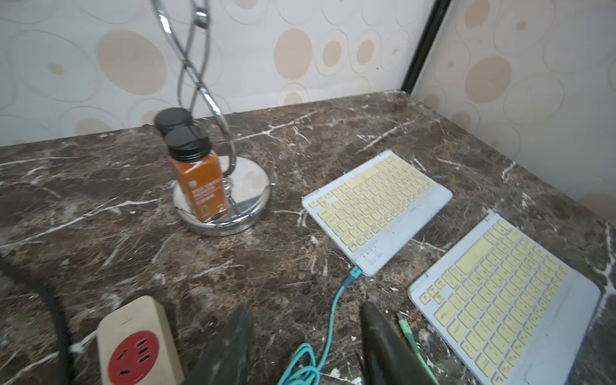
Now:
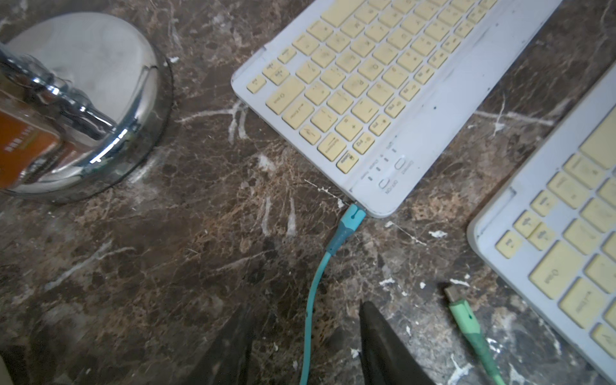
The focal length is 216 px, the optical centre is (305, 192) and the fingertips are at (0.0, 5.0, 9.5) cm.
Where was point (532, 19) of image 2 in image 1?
[434, 206]
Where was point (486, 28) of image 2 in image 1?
[415, 205]
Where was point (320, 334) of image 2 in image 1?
[336, 326]
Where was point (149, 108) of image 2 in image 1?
[264, 203]
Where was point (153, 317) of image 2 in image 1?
[250, 302]
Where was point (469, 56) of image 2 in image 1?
[408, 215]
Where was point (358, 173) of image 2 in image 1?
[358, 253]
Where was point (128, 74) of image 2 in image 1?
[257, 186]
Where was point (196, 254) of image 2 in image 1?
[276, 275]
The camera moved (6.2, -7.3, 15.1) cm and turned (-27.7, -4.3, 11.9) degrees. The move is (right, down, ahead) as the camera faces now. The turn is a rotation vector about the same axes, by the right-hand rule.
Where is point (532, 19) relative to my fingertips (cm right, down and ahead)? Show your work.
Same point in image 1: (434, 206)
Lens distortion: small
Without the rotation = (434, 206) rotated by (27.7, 4.3, -11.9) degrees = (464, 58)
Disparity in x = 464 - 532 = -68 px
Pixels from centre = 464 - 305 = 159 px
Depth = (focal length * move right - pixels from centre * move ahead) / disparity = (216 * 6.2 - 159 * 15.1) / (-68) = (1339.2 - 2400.9) / (-68) = -1061.7 / (-68) = 15.6 cm
Right of the camera ~ 16.5 cm
Down from the camera ~ -11.7 cm
From the fingertips = (right, down, depth) - fingertips = (16.5, -11.7, 15.6) - (0.0, 5.0, 9.5) = (16.5, -16.7, 6.1) cm
Would the fingertips close on that exact spot? no
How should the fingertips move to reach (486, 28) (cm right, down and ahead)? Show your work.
Same point in image 1: (415, 205)
Lens distortion: small
Without the rotation = (415, 205) rotated by (27.7, 4.3, -11.9) degrees = (441, 63)
Disparity in x = 441 - 486 = -45 px
Pixels from centre = 441 - 305 = 136 px
Depth = (focal length * move right - pixels from centre * move ahead) / disparity = (216 * 6.2 - 136 * 15.1) / (-45) = (1339.2 - 2053.6) / (-45) = -714.4 / (-45) = 15.9 cm
Right of the camera ~ 13.4 cm
Down from the camera ~ -11.4 cm
From the fingertips = (right, down, depth) - fingertips = (13.4, -11.4, 15.9) - (0.0, 5.0, 9.5) = (13.4, -16.4, 6.4) cm
Would the fingertips close on that exact spot? no
